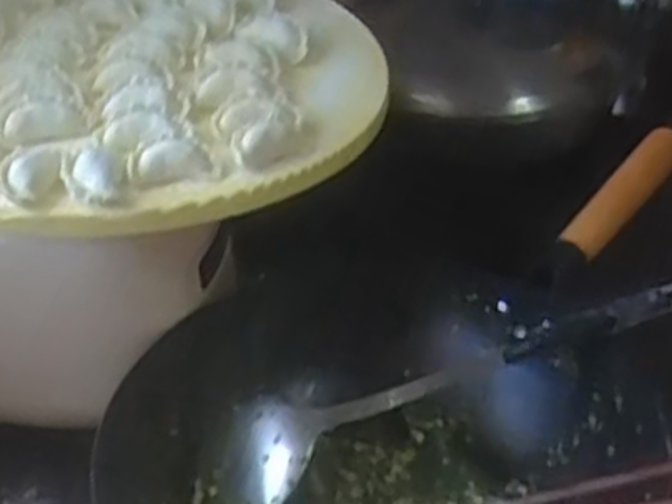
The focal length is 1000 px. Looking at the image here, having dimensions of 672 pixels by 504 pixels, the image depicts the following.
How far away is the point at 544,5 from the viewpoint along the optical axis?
105.4 cm

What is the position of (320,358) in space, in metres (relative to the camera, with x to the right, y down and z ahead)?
(-0.012, 0.081, 0.768)

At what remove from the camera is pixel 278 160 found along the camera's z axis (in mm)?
674

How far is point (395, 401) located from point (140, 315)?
0.196 meters

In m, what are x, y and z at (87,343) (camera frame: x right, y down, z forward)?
(-0.181, 0.066, 0.729)

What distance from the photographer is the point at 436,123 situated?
94.1cm

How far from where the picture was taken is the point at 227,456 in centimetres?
67.3

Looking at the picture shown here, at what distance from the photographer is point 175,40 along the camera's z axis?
78.8 centimetres

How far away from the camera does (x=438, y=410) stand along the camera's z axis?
728 millimetres

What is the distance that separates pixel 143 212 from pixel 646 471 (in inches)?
13.20

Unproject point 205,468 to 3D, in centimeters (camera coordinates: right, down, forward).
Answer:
(-8.8, 14.6, 68.2)

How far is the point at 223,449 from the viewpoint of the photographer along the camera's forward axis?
0.678 meters

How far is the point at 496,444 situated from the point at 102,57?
420mm

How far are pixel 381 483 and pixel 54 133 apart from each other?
0.332 m

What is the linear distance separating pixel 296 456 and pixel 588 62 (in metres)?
0.525

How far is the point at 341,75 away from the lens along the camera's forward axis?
0.777m

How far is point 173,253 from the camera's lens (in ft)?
2.257

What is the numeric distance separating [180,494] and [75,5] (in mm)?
424
